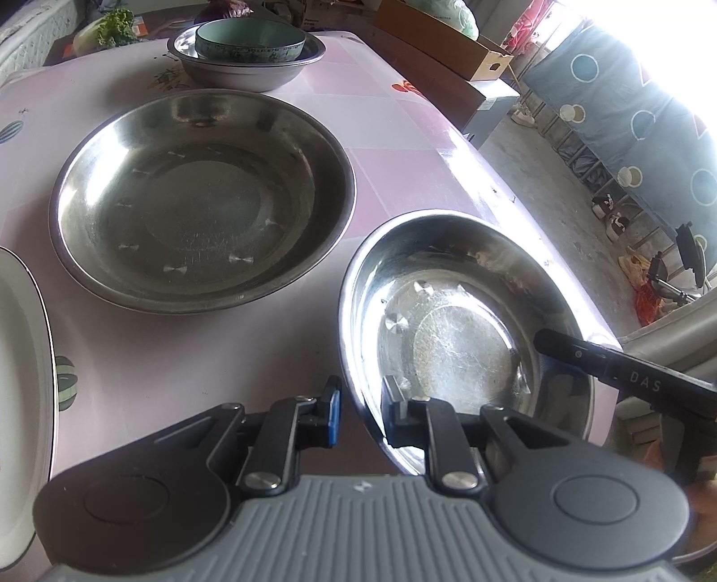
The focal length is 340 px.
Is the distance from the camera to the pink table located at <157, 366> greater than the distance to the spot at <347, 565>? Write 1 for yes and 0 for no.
1
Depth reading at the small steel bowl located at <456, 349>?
20.2 cm
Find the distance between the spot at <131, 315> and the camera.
15.1 cm
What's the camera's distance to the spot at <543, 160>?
171.3 cm
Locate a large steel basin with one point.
<201, 201>
